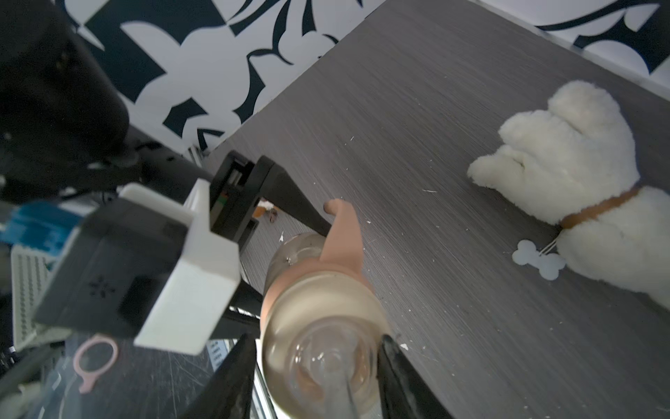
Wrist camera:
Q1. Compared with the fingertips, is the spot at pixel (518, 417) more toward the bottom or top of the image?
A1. bottom

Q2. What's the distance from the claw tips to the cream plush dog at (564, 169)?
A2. approx. 34.2 centimeters

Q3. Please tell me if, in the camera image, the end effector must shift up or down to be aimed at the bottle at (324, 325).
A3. up

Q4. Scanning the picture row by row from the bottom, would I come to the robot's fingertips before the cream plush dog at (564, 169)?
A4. yes

